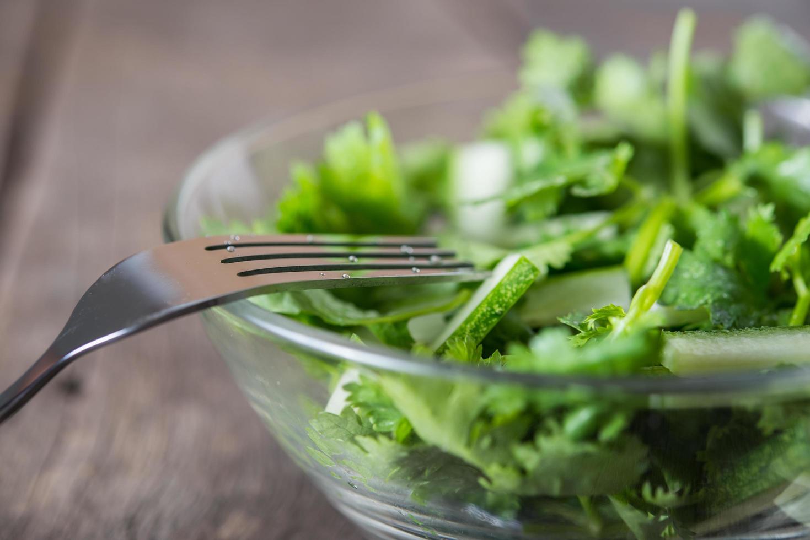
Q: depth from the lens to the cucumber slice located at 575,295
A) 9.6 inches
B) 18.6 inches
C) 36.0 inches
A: A
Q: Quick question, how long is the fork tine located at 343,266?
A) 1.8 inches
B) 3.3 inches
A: A
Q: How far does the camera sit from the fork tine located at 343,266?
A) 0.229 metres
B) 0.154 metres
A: A
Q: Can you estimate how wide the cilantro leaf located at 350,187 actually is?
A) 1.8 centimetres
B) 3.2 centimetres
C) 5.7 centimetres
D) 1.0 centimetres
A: B
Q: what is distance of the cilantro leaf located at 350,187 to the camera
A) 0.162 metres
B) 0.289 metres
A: B
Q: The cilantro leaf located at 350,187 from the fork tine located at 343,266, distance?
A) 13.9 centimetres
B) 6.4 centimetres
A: B
